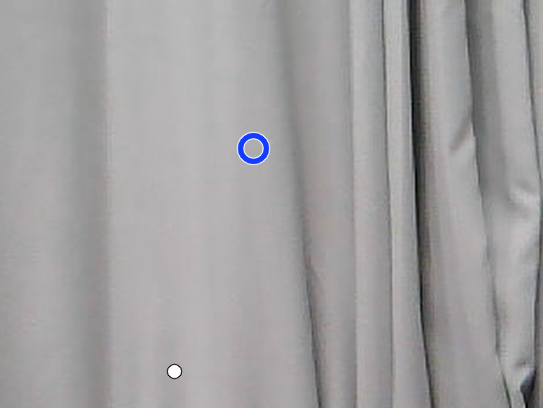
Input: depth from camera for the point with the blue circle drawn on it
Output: About 0.745 m.
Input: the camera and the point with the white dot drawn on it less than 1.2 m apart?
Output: Yes.
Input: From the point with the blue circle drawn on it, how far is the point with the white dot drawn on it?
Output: About 0.221 m.
